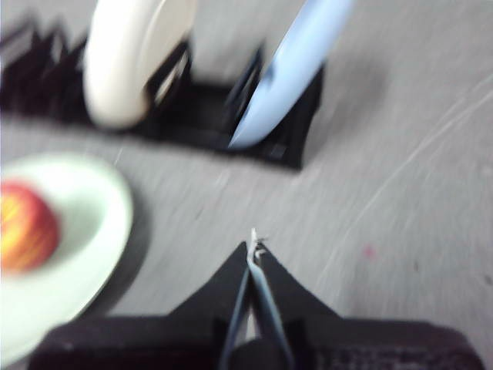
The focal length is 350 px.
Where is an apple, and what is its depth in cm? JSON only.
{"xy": [29, 225], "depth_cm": 27.1}
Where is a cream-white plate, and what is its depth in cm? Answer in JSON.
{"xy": [86, 192], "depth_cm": 35.3}
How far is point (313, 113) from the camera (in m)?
0.413
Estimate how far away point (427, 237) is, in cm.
30.3
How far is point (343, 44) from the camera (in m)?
0.520
